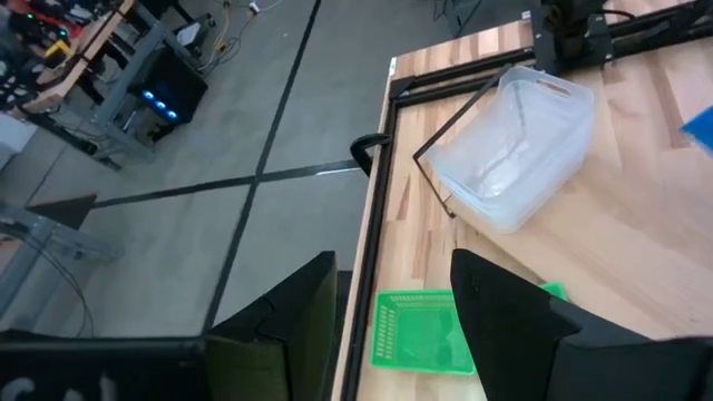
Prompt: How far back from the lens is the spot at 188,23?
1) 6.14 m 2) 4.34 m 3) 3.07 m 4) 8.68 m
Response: 2) 4.34 m

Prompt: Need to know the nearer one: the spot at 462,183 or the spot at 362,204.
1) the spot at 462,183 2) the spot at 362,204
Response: 1) the spot at 462,183

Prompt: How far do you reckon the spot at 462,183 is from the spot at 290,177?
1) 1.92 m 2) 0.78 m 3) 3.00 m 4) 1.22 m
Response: 1) 1.92 m

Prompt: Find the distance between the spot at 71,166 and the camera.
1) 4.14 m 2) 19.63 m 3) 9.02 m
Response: 1) 4.14 m

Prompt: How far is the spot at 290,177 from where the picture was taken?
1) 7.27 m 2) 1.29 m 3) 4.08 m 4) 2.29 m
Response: 4) 2.29 m

